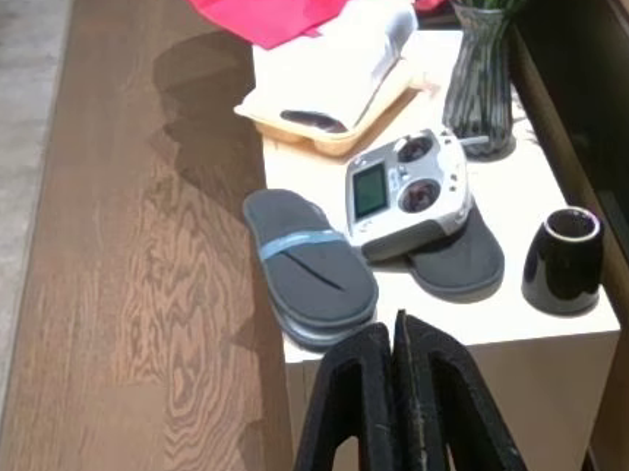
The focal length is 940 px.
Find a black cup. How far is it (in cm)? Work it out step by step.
Position in the image: (565, 250)
Opposite edges: (557, 313), (569, 207)
Size in the image = sqrt((569 - 557)^2 + (313 - 207)^2) = 107 px
Physical size ≈ 12.1 cm
Distance = focal length * physical size / size in the image = 940 * 12.1 / 107 = 106.3 cm
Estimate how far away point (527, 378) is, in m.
1.119
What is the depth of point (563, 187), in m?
1.375
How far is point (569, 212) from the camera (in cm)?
106.8
